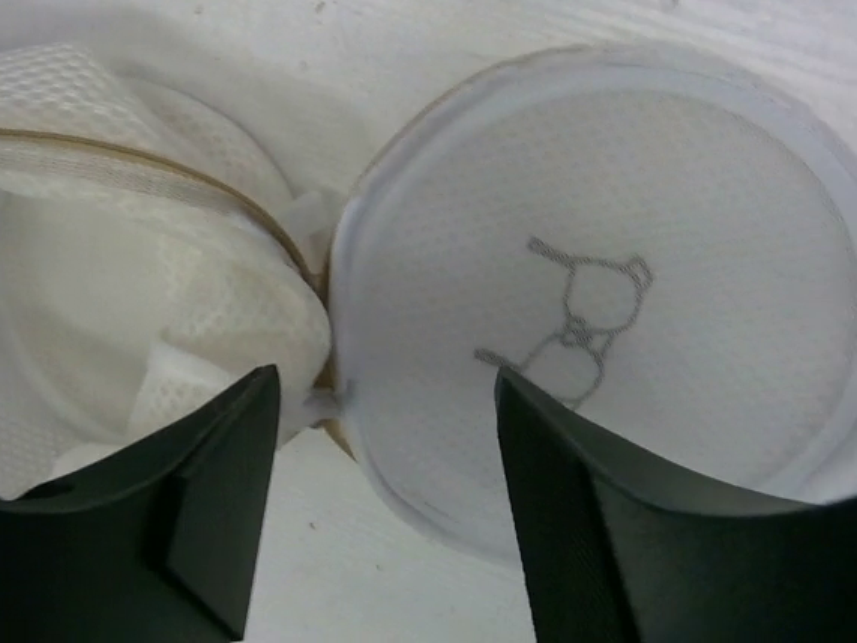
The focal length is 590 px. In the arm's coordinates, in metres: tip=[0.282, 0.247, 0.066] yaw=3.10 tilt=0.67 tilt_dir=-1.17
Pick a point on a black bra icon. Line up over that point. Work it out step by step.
Black bra icon: at (578, 335)
Where the gripper would land: (429, 310)
Offset right in the picture ≈ 0.046 m
Offset up in the picture ≈ -0.006 m
Picture right, in the arm's axes = (cos(yaw), sin(yaw)) = (cos(3.10), sin(3.10)) = (-0.999, 0.042)
Picture up, in the arm's axes = (-sin(yaw), cos(yaw)) = (-0.042, -0.999)
Move = offset right × picture right + offset up × picture up = 0.046 × (-0.999, 0.042) + (-0.006) × (-0.042, -0.999) = (-0.046, 0.008) m
Target = tip + move = (0.282, 0.247) + (-0.046, 0.008) = (0.236, 0.255) m
Distance to move = √((-0.046)² + 0.008²) = 0.047 m
Already lined up (within 0.02 m)? 0.047 ≥ 0.02, so no
